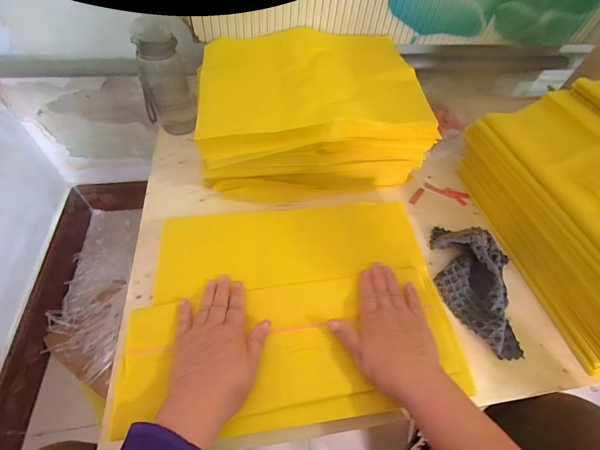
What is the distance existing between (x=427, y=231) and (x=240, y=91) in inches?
14.81

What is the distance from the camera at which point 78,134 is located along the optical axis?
776mm

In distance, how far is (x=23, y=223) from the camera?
2.302 ft

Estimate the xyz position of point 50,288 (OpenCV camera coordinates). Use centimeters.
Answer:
(-62.6, 16.1, 75.4)

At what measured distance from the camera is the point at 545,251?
1.338 ft

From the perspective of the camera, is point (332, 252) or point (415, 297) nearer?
point (415, 297)

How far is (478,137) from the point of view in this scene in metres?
0.490

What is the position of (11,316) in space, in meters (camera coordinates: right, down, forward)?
(-0.614, 0.194, 0.639)

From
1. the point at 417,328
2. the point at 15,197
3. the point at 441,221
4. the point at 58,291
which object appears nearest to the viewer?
the point at 417,328

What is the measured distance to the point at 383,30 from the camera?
59.8 cm

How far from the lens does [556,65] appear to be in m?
0.787

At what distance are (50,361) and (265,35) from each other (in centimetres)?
87.1

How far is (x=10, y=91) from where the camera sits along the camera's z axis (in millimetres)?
659

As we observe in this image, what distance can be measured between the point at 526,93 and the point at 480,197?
600 mm

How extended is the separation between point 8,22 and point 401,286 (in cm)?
84.4

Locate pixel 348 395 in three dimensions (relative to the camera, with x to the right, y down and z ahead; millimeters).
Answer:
(52, 183, 321)

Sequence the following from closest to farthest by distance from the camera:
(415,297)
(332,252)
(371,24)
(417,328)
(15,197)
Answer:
(417,328) → (415,297) → (332,252) → (371,24) → (15,197)

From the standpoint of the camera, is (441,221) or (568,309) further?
(441,221)

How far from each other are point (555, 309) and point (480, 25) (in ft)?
1.873

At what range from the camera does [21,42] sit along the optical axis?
0.587m

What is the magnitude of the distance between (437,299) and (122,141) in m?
0.844

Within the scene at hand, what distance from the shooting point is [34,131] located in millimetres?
752

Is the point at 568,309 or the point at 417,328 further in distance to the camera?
the point at 568,309
